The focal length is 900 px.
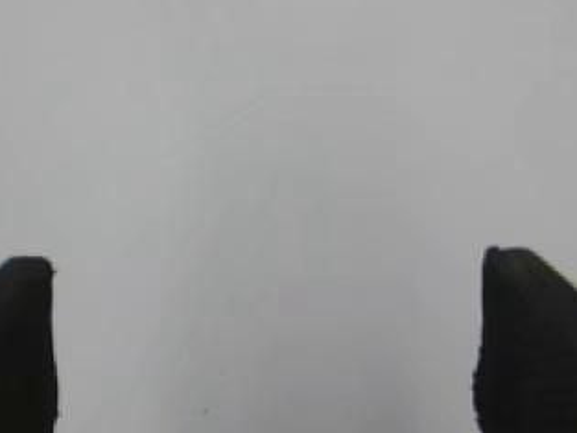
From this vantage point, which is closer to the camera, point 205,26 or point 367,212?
point 367,212

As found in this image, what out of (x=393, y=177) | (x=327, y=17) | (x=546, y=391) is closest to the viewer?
(x=546, y=391)

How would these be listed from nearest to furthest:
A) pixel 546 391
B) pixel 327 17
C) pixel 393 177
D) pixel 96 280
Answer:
1. pixel 546 391
2. pixel 96 280
3. pixel 393 177
4. pixel 327 17

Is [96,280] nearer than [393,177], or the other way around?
[96,280]

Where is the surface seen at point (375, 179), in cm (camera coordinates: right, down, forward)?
(3.9, -1.7, 40.3)

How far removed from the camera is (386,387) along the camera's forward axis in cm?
35.6

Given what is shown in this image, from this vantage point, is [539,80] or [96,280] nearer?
[96,280]

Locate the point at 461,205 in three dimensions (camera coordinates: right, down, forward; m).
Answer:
(0.076, -0.005, 0.400)

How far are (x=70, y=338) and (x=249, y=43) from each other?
16.9 cm

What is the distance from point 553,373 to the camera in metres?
0.096

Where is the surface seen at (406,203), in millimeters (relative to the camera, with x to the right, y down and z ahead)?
(52, -6, 398)

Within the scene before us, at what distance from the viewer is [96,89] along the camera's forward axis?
0.415 m

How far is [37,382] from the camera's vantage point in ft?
0.362

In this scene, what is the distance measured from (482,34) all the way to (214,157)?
15.7cm

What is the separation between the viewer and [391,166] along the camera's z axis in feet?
1.337

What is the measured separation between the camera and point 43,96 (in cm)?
40.9

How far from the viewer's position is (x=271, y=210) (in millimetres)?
390

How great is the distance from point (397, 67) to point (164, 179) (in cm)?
12.9

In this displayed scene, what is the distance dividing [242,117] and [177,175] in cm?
4.4

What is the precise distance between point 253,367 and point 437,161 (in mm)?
130

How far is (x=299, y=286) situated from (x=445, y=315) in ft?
0.197

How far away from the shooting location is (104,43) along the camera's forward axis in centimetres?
42.9

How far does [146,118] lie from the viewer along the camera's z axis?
1.341ft
